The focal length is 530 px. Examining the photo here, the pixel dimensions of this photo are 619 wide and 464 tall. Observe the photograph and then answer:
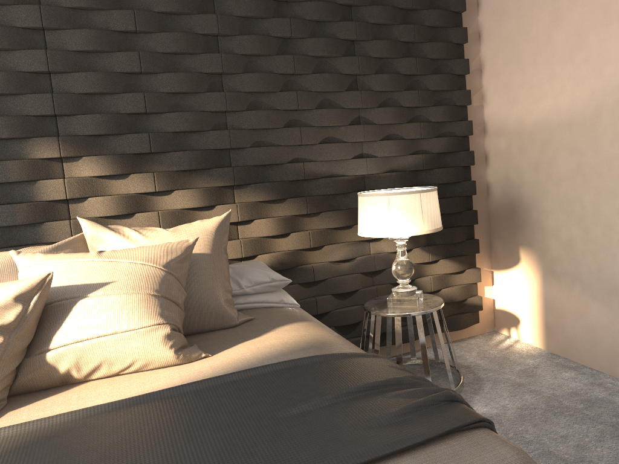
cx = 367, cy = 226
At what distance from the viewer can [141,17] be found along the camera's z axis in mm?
2627

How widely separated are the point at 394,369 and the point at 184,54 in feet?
6.57

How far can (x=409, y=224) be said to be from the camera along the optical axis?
2.68 m

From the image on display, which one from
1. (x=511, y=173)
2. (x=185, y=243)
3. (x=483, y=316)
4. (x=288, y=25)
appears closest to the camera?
(x=185, y=243)

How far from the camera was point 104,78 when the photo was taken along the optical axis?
2571mm

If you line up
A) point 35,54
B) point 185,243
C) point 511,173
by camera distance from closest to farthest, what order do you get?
point 185,243 → point 35,54 → point 511,173

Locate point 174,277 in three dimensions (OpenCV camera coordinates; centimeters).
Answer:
(-70, 19, 194)

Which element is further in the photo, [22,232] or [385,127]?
[385,127]

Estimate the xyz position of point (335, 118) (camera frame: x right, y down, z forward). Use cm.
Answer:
(-19, -63, 310)

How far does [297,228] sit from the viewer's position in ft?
10.1

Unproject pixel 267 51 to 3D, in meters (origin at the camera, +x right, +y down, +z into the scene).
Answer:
(-0.55, -0.96, 2.91)

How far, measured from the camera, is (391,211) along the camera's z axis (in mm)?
2684

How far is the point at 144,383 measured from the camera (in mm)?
1669

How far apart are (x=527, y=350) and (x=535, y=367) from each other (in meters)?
0.27

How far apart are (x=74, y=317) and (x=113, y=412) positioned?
1.41 feet

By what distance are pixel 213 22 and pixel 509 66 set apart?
5.92 ft

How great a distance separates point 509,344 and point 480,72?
1851 mm

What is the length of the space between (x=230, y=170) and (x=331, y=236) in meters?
0.71

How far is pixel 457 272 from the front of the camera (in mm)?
3594

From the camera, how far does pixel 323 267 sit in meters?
3.14

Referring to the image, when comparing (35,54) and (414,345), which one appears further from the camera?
(414,345)

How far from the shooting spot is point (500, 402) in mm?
2709

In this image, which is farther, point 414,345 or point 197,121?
point 414,345
